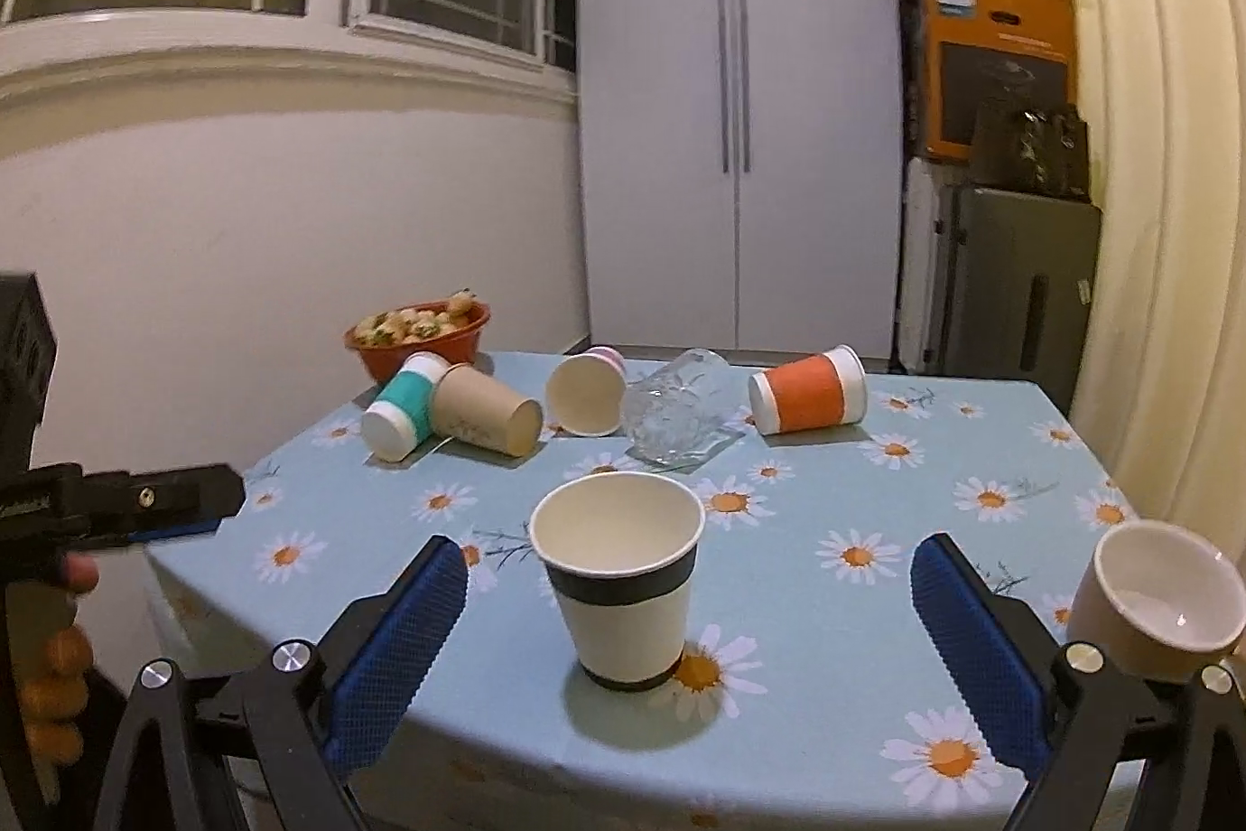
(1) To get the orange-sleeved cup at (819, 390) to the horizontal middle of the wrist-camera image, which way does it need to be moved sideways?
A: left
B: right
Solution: A
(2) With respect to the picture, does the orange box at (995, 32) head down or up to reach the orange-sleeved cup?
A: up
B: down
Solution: B
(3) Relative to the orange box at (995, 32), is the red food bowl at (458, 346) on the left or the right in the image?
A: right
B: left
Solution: B
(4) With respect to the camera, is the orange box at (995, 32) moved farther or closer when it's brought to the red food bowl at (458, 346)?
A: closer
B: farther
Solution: A
